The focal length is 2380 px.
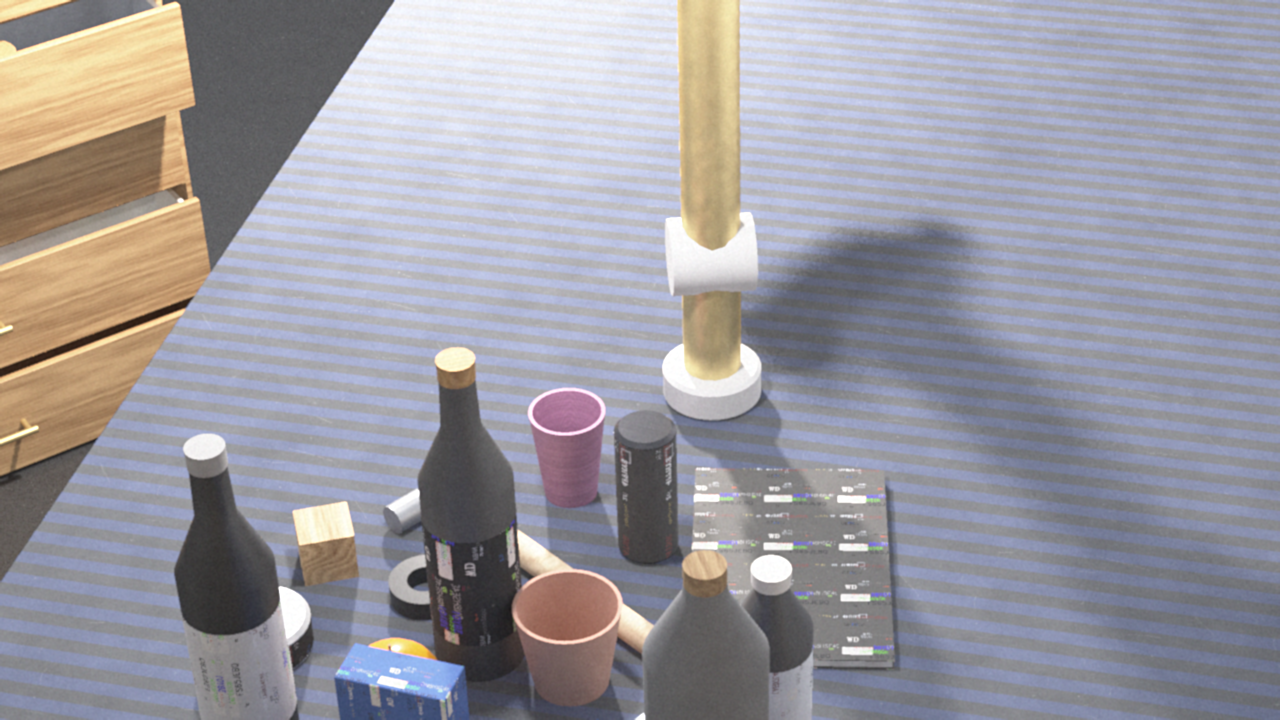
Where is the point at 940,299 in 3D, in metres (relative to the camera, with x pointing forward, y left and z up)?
(2.382, -0.301, 0.061)

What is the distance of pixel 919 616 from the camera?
6.584ft

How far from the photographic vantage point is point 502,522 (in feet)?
6.144

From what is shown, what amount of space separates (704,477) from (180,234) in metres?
1.580

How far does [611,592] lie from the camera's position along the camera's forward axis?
1.926 meters

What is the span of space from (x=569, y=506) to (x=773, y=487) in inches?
7.23

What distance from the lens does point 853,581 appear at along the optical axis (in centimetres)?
202.9

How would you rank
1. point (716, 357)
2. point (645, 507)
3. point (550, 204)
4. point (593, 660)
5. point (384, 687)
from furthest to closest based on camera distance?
point (550, 204) → point (716, 357) → point (645, 507) → point (593, 660) → point (384, 687)

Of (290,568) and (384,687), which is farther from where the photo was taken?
(290,568)

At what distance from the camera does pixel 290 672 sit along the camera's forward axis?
1860 mm

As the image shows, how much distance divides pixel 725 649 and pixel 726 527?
1.603ft

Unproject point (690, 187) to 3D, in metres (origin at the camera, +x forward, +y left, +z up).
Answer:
(2.107, -0.045, 0.153)

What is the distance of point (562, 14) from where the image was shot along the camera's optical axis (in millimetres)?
2889

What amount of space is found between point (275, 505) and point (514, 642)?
315 millimetres

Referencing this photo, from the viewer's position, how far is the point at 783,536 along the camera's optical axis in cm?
207.9

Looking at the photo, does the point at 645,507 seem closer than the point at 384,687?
No

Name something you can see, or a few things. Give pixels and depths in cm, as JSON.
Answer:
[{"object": "cube", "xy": [326, 543], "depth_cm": 203.5}, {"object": "bottle", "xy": [231, 601], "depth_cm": 177.0}]

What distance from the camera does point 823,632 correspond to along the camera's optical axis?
1979 millimetres
